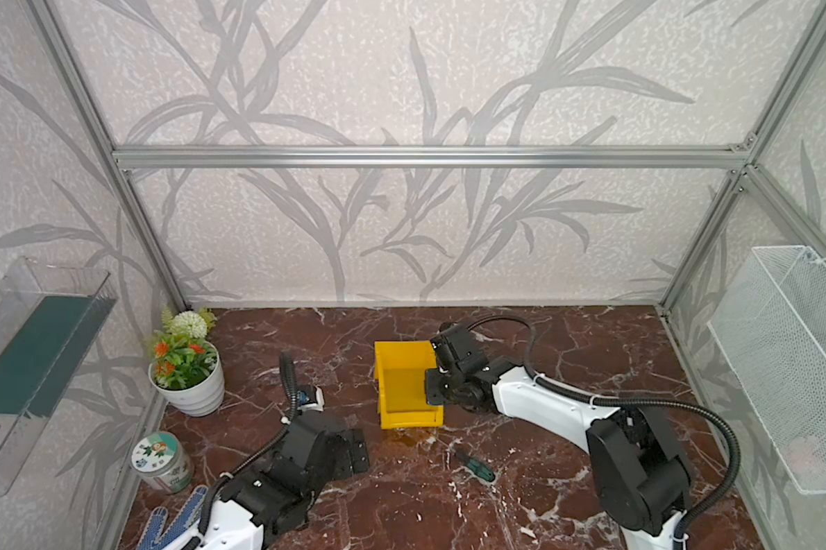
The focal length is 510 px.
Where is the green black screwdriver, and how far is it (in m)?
(482, 467), 0.943 m
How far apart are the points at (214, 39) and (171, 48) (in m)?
0.074
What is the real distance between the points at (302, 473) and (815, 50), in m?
1.016
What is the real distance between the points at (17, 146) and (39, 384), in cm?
38.9
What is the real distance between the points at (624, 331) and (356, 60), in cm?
81.6
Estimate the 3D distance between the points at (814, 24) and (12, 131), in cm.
123.1
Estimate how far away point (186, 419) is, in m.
1.032
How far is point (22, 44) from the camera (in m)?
0.763
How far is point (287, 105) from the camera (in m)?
0.912
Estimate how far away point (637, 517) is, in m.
0.545
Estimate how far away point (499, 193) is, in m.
1.060
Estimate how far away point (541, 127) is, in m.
0.946
